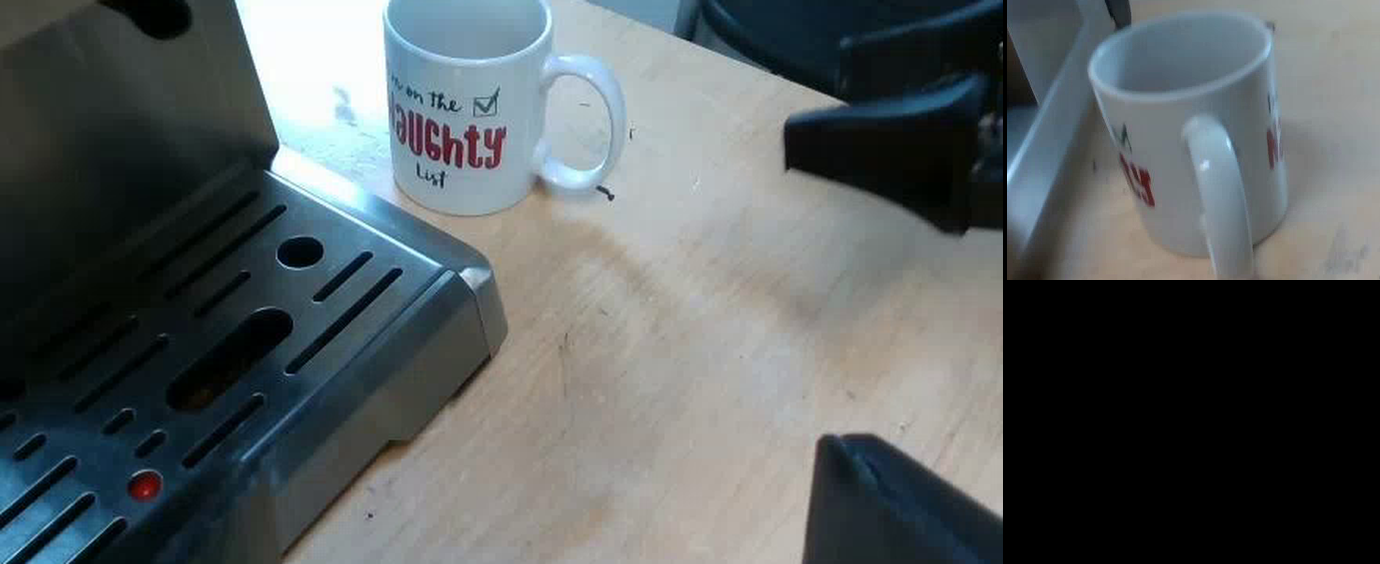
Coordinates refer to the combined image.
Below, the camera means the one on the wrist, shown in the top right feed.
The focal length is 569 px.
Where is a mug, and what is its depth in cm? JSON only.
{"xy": [1194, 130], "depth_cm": 22.6}
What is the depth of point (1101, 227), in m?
0.314
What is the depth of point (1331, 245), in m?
0.280
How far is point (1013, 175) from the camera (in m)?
0.274
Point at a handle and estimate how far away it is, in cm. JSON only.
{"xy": [1224, 201], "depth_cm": 21.3}
